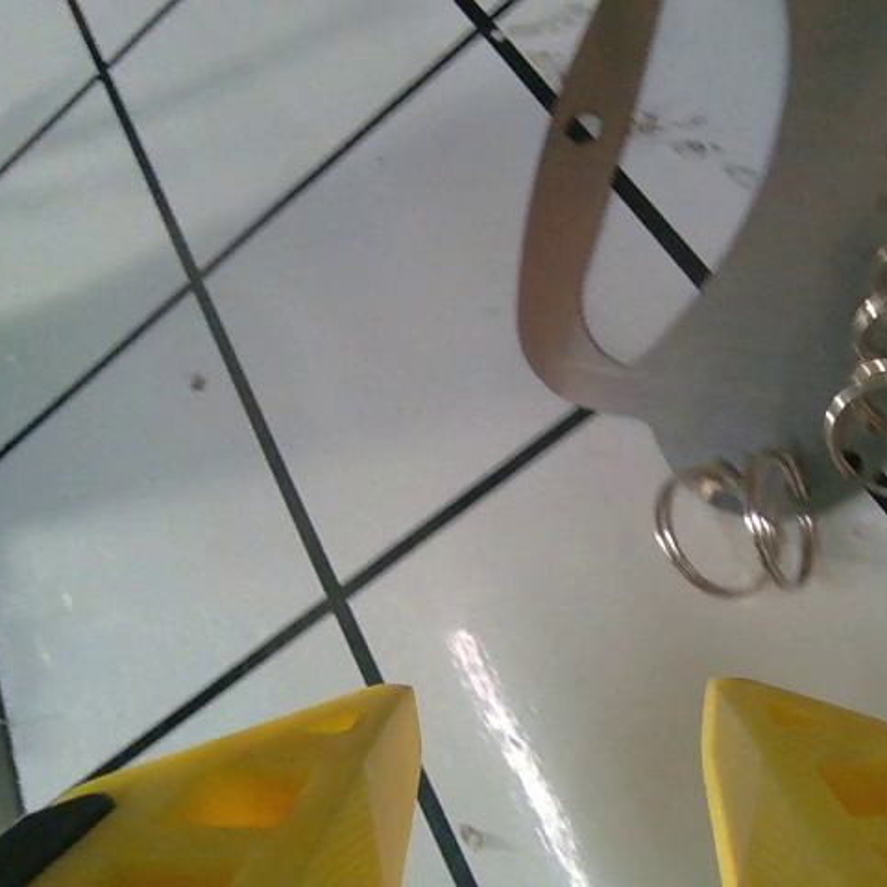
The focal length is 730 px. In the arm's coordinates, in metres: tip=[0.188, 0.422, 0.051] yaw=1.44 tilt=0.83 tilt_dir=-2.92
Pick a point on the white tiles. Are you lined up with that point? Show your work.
White tiles: at (324, 352)
Where the gripper would land if it went straight down: (639, 709)
Gap right in the image ≈ -0.071 m
Gap up in the image ≈ 0.079 m
Image right, in the arm's axes = (cos(yaw), sin(yaw)) = (cos(1.44), sin(1.44)) = (0.130, 0.991)
Image up, in the arm's axes = (-sin(yaw), cos(yaw)) = (-0.991, 0.130)
Move = gap right × image right + gap up × image up = -0.071 × (0.130, 0.991) + 0.079 × (-0.991, 0.130) = (-0.088, -0.060) m
Target = tip + move = (0.188, 0.422) + (-0.088, -0.060) = (0.100, 0.362) m
Length of the move = √((-0.088)² + (-0.060)²) = 0.107 m
Lined up (within 0.02 m)? 0.107 ≥ 0.02, so no
